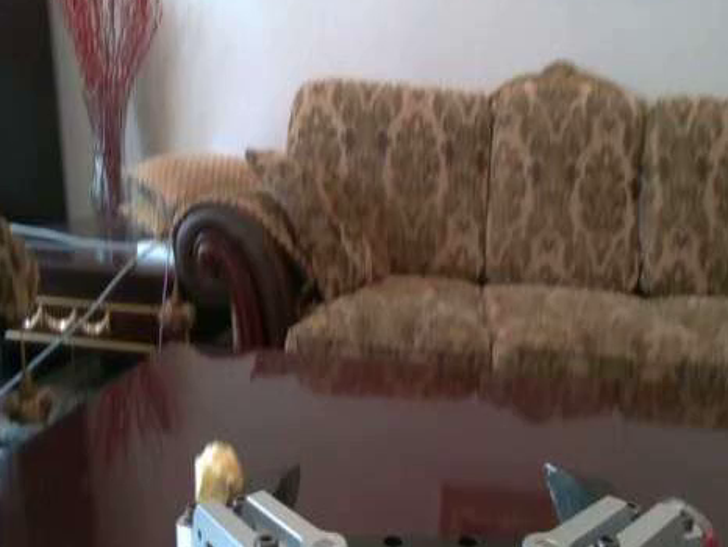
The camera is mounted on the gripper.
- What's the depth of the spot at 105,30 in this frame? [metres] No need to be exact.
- Around 2.1 m
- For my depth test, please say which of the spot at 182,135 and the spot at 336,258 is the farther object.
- The spot at 182,135
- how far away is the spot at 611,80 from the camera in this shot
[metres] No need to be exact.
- Around 2.0 m
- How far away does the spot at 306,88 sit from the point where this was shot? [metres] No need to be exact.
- Around 1.9 m
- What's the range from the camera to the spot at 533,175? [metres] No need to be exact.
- Around 1.8 m
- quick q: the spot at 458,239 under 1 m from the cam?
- No
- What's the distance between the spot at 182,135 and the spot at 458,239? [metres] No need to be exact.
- Around 1.3 m
